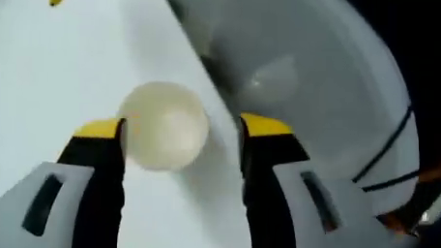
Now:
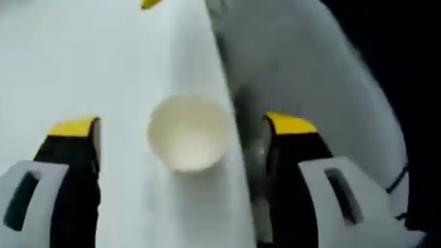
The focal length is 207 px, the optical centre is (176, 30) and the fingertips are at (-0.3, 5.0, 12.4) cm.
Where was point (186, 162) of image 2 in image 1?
[165, 158]
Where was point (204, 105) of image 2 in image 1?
[170, 90]
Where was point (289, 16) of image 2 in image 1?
out of view
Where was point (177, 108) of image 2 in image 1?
[144, 101]
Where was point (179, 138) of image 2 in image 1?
[153, 133]
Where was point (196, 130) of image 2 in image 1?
[169, 120]
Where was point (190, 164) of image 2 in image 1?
[169, 159]
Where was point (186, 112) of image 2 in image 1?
[153, 103]
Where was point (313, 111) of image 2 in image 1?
[294, 56]
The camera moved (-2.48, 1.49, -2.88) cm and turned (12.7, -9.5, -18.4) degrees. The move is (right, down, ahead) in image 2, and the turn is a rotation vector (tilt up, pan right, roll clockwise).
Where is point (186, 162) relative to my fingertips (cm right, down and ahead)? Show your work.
Same point in image 1: (165, 158)
Lens distortion: large, but it has little effect on this depth
Without the rotation = (165, 158) rotated by (-12.7, 9.5, 18.4) degrees = (145, 223)
Disparity in y = 223 − 162 = 61 px
Pixels from centre = 223 − 30 = 193 px
Depth = (focal length × move down − pixels from centre × move ahead) ÷ disparity = (207 × 1.49 − 193 × (-2.88)) ÷ 61 = (308.43 − (-555.84)) ÷ 61 = 864.27 ÷ 61 = 14.2 cm
Right of the camera ≈ 0.8 cm
Down from the camera ≈ 10.6 cm
Offset = (right, down, depth) − fingertips = (0.8, 10.6, 14.2) − (-0.3, 5.0, 12.4) = (1.1, 5.6, 1.8) cm
Would closing now pinch that exact spot? no
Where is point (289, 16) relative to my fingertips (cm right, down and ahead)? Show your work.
Same point in image 1: out of view, so can't triangulate
Depth by eye ≈ 24.9 cm
Right of the camera ≈ 15.3 cm
Down from the camera ≈ -1.9 cm
Offset = (right, down, depth) − fingertips = (15.3, -1.9, 24.9) − (-0.3, 5.0, 12.4) = (15.6, -6.9, 12.5) cm
Would closing now pinch that exact spot? no
